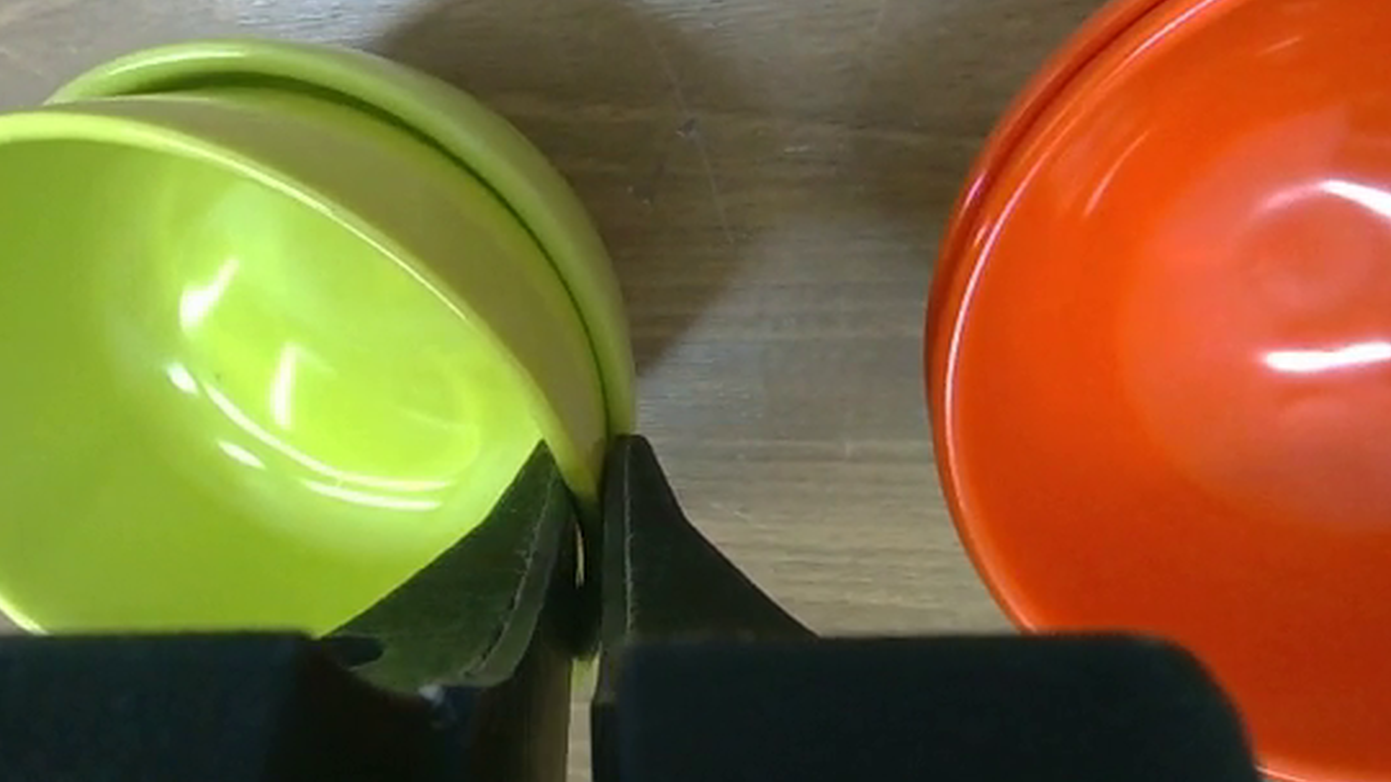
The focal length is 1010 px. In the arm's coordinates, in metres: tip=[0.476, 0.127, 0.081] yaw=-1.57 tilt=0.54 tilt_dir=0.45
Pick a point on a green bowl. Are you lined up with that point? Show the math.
Green bowl: at (194, 361)
Going straight down, the gripper lands at: (681, 313)
Error right in the image ≈ -0.080 m
Error up in the image ≈ 0.001 m
Image right, in the arm's axes = (cos(yaw), sin(yaw)) = (cos(-1.57), sin(-1.57)) = (0.001, -1.000)
Image up, in the arm's axes = (-sin(yaw), cos(yaw)) = (1.000, 0.001)
Move = error right × image right + error up × image up = -0.080 × (0.001, -1.000) + 0.001 × (1.000, 0.001) = (0.001, 0.080) m
Target = tip + move = (0.476, 0.127) + (0.001, 0.080) = (0.477, 0.207) m
Distance to move = √(0.001² + 0.080²) = 0.080 m
Lined up (within 0.02 m)? 0.080 ≥ 0.02, so no
